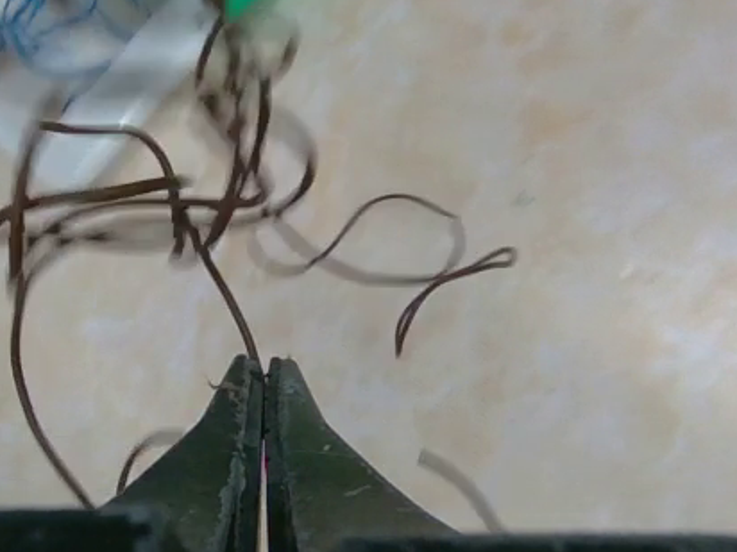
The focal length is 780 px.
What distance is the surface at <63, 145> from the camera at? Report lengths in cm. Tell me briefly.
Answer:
33.9 centimeters.
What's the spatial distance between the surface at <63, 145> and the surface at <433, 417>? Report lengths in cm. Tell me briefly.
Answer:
Around 20.4 centimeters, point to point.
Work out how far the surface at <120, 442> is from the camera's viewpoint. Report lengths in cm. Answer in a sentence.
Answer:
That's 33.5 centimeters.
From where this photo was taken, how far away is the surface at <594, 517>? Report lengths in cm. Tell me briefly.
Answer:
Close to 30.5 centimeters.
